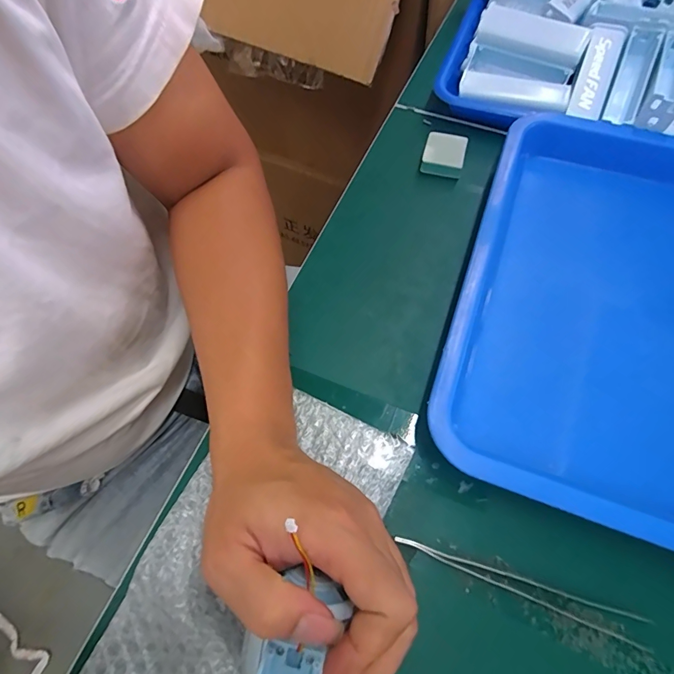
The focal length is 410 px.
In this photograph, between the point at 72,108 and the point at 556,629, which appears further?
the point at 556,629

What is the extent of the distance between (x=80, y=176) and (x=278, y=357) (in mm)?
148

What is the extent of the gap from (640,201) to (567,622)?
35.3 cm

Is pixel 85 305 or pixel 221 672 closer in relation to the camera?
pixel 221 672

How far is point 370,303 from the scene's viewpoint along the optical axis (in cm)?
32.9

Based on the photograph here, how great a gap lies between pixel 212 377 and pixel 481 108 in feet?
1.157

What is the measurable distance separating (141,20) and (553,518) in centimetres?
36.3

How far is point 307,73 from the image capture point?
20.11 inches

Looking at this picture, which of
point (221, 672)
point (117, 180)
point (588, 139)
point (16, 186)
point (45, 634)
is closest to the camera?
point (16, 186)

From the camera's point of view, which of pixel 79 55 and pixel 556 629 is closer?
pixel 79 55

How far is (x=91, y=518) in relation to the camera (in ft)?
1.253

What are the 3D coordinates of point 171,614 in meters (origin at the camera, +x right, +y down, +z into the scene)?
(-0.092, 0.154, 0.227)

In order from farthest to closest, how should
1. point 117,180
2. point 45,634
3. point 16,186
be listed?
point 45,634, point 117,180, point 16,186

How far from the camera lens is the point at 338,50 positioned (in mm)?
476

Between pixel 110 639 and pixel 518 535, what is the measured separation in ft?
0.808

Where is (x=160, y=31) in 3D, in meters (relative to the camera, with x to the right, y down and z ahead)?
(-0.091, -0.158, 0.211)

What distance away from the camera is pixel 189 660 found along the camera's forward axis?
8.61 inches

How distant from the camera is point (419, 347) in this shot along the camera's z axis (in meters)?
0.309

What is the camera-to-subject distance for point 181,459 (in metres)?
0.422

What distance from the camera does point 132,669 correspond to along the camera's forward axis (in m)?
0.224

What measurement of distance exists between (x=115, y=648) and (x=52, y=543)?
0.757 feet

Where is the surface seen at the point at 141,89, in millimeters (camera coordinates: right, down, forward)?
(-106, -134, 221)

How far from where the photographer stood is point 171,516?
0.252 metres
